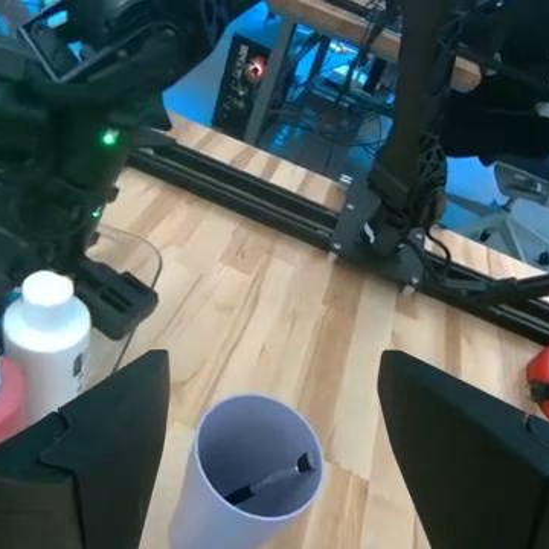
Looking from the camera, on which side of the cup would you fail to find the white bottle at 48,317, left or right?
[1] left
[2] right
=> [2] right
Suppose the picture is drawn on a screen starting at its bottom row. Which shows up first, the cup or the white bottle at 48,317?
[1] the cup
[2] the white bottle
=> [1] the cup
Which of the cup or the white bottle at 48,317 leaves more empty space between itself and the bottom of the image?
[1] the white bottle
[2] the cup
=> [1] the white bottle
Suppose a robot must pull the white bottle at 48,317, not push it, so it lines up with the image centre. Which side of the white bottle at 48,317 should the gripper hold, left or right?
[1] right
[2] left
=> [1] right
